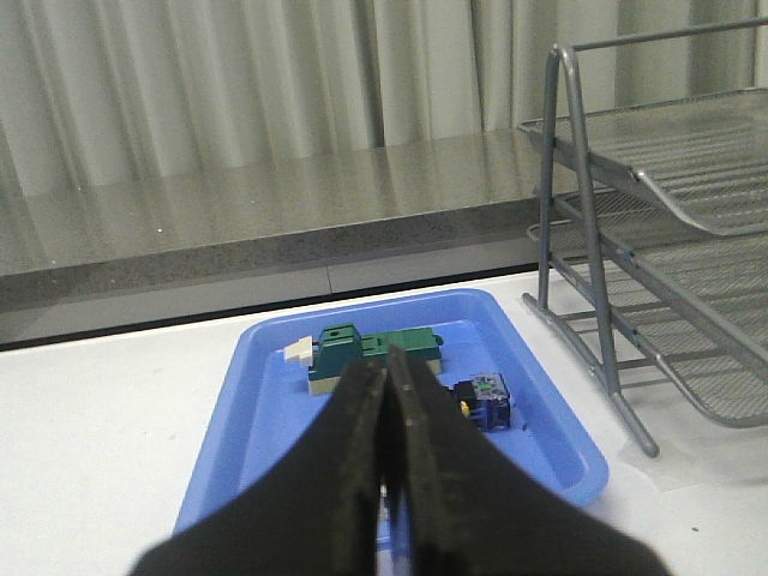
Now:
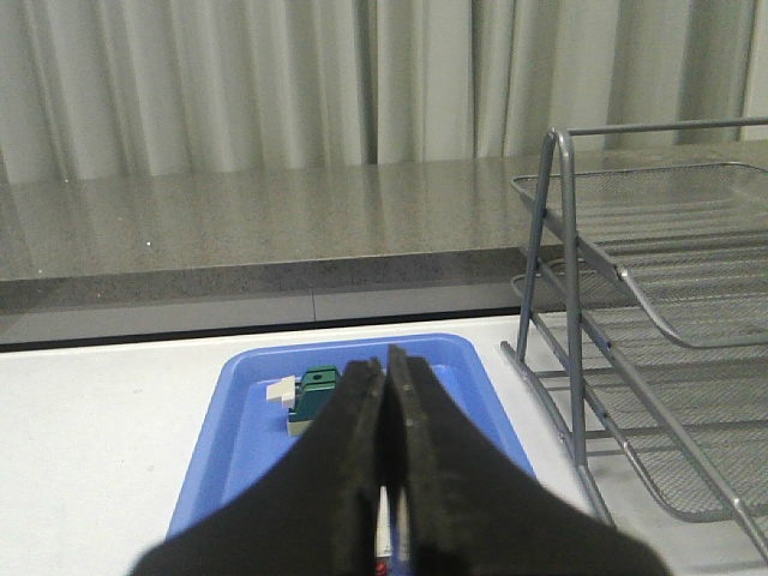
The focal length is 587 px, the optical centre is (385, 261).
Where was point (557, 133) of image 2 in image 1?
[560, 50]
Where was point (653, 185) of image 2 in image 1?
[667, 117]
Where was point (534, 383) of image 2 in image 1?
[561, 326]
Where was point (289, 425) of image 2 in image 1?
[310, 384]
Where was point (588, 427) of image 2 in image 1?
[620, 358]
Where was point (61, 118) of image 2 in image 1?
[69, 127]
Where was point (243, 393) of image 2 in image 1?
[260, 362]
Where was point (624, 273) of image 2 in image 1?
[641, 172]
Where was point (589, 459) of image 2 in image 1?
[624, 390]
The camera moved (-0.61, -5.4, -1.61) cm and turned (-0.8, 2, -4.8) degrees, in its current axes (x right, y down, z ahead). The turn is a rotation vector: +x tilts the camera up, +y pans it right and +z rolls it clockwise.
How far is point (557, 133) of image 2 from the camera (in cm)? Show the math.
Same point in image 1: (560, 50)
Lens distortion: small
Without the rotation = (560, 50) rotated by (0.8, -2, 4.8) degrees = (556, 57)
Shift in y = 57 - 133 = -76 px
Pixels from centre = 57 - 261 = -204 px
Depth = (focal length * move down - pixels from centre * move ahead) / shift = (587 * (-5.4) - (-204) * (-1.61)) / (-76) = (-3169.8 - 328.44) / (-76) = -3498.24 / (-76) = 46.0 cm
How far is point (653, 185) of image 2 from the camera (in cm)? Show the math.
Same point in image 1: (667, 117)
Lens distortion: small
Without the rotation = (667, 117) rotated by (0.8, -2, 4.8) degrees = (654, 134)
Shift in y = 134 - 185 = -51 px
Pixels from centre = 134 - 261 = -127 px
Depth = (focal length * move down - pixels from centre * move ahead) / shift = (587 * (-5.4) - (-127) * (-1.61)) / (-51) = (-3169.8 - 204.47) / (-51) = -3374.27 / (-51) = 66.2 cm
